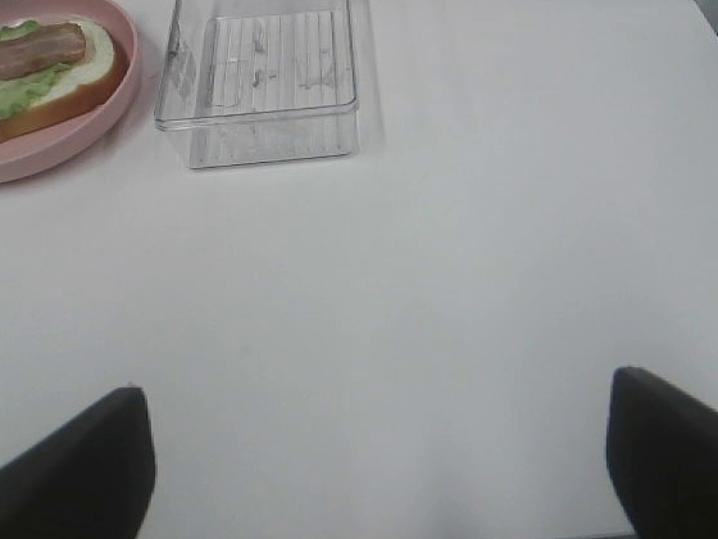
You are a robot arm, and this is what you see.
How far does the plate at [30, 153] sit to either side of the jaws, in centimetres? -> 22.0 cm to the left, roughly.
Along the approach axis only, how far from the fingertips to the plate at [30, 153], in centimetres? -> 33.0 cm in the pointing direction.
